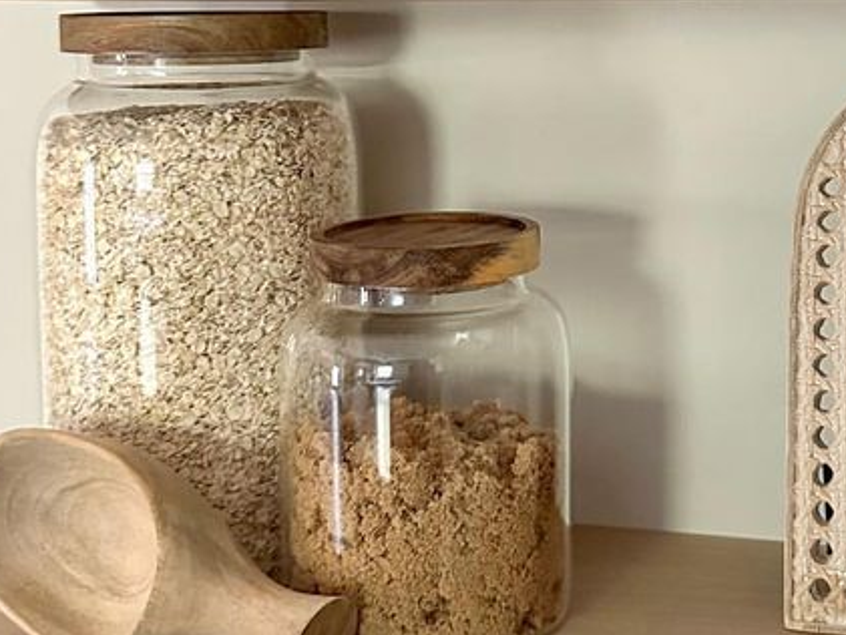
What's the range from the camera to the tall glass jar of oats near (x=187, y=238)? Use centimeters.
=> about 93.9 centimeters
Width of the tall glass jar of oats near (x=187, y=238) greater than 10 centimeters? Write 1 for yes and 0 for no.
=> 1
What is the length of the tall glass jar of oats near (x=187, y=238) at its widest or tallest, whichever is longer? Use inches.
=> about 8.8 inches
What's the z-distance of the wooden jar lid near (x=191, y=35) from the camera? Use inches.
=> about 37.2 inches
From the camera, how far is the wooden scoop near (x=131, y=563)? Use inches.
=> about 36.2 inches
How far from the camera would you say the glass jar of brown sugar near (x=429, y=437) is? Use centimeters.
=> about 90.1 centimeters
